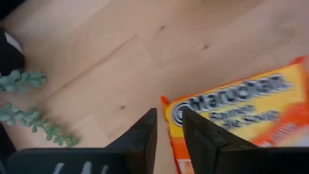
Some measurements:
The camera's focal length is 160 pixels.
Give the depth of pixel (x=160, y=132) relative to the camera. (in centimeters) No need to be exact. Leave out the unit.
=> 17
Of the orange packet at (x=232, y=111) and pixel (x=156, y=22), which is a longer way from the camera?
=> pixel (x=156, y=22)
At what distance from the camera does pixel (x=161, y=103) appear? (in centimeters) No need to be exact. Leave out the unit.
=> 16
Next: pixel (x=256, y=117) or pixel (x=251, y=36), which is closer to the camera?
=> pixel (x=256, y=117)
i need the depth for pixel (x=248, y=115)
(in centimeters) No need to be exact. Leave out the unit.
=> 13
Distance of pixel (x=160, y=132) relative to the orange packet at (x=232, y=111)? (in centimeters) No need to be exact. Leave out the unit.
=> 8
what is distance of pixel (x=285, y=10) to the camera
(in centimeters) No need to be exact. Leave out the unit.
=> 15
